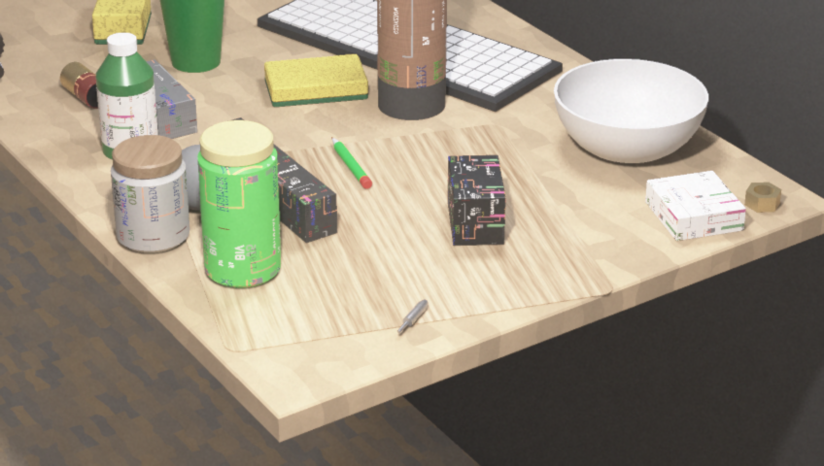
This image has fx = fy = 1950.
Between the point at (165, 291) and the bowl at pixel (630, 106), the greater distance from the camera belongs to the bowl at pixel (630, 106).
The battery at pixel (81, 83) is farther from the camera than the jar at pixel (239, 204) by thirty-seven centimetres.
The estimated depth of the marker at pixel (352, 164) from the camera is two hundred four centimetres.
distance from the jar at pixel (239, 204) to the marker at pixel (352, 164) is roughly twenty-six centimetres
